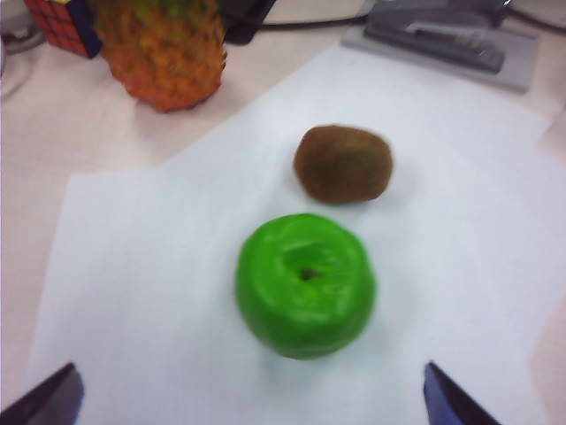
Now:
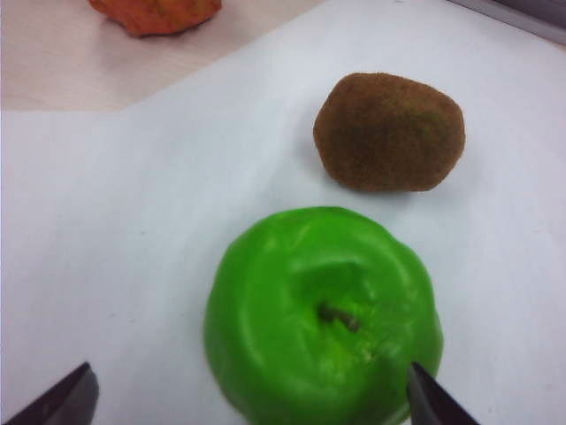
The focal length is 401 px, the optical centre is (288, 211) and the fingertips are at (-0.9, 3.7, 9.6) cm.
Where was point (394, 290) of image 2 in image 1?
[342, 256]
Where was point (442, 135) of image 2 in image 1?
[374, 162]
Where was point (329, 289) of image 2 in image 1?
[305, 259]
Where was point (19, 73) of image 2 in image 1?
[81, 146]
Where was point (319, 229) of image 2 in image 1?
[296, 226]
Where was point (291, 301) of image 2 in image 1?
[283, 267]
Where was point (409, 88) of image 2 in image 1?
[350, 135]
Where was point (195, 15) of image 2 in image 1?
[204, 93]
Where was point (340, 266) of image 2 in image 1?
[309, 246]
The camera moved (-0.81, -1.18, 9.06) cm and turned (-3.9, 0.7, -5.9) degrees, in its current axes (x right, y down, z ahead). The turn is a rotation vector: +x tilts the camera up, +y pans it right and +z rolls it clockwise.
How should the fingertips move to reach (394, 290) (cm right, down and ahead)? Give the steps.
Match in image 1: (342, 256)
Lens distortion: small
Corrected for the turn = (342, 256) rotated by (3.9, -0.7, 5.9) degrees = (333, 234)
Parallax in x = 333 - 394 = -61 px
Pixels from centre = 333 - 288 = 45 px
Depth = (focal length * move right - pixels from centre * move ahead) / parallax = (401 * (-0.81) - 45 * 9.06) / (-61) = (-324.81 - 407.7) / (-61) = -732.51 / (-61) = 12.0 cm
Right of the camera = (x - centre x) * depth / focal length = (394 - 288) * 12.0 / 401 = 3.2 cm
Down from the camera = (y - centre y) * depth / focal length = (290 - 211) * 12.0 / 401 = 2.4 cm
From the fingertips = (right, down, depth) - fingertips = (3.2, 2.4, 12.0) - (-0.9, 3.7, 9.6) = (4.1, -1.3, 2.4) cm
Between the fingers? no
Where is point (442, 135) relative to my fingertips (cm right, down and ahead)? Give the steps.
Match in image 1: (374, 162)
Lens distortion: small
Corrected for the turn = (374, 162) rotated by (3.9, -0.7, 5.9) degrees = (376, 143)
Parallax in x = 376 - 442 = -66 px
Pixels from centre = 376 - 288 = 88 px
Depth = (focal length * move right - pixels from centre * move ahead) / parallax = (401 * (-0.81) - 88 * 9.06) / (-66) = (-324.81 - 797.28) / (-66) = -1122.09 / (-66) = 17.0 cm
Right of the camera = (x - centre x) * depth / focal length = (442 - 288) * 17.0 / 401 = 6.5 cm
Down from the camera = (y - centre y) * depth / focal length = (135 - 211) * 17.0 / 401 = -3.2 cm
From the fingertips = (right, down, depth) - fingertips = (6.5, -3.2, 17.0) - (-0.9, 3.7, 9.6) = (7.4, -6.9, 7.4) cm
Between the fingers? no
